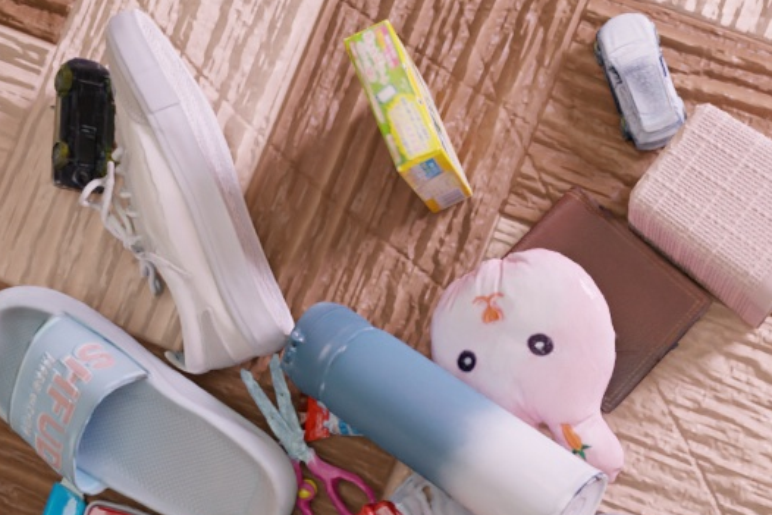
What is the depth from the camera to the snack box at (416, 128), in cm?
83.7
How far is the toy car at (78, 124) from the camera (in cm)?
91.7
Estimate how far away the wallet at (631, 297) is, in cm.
87.2
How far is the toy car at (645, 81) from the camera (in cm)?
87.4
